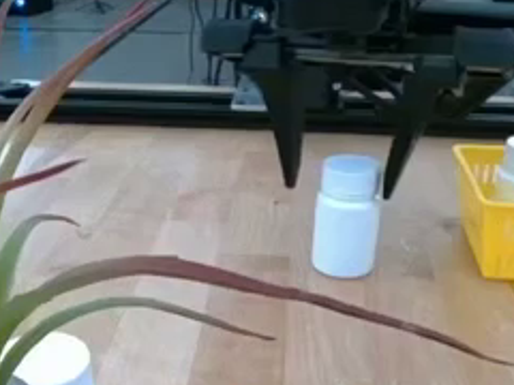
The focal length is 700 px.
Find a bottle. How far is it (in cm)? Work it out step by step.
Position in the image: (345, 202)
Endpoints: (342, 277), (353, 154)
Size in the image = √((353 - 342)² + (277 - 154)²) = 123 px
True size ≈ 7.7 cm
Depth = focal length × true size / size in the image = 700 × 7.7 / 123 = 43.8 cm
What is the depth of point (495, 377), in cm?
34.5
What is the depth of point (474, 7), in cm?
107.3
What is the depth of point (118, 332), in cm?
36.9
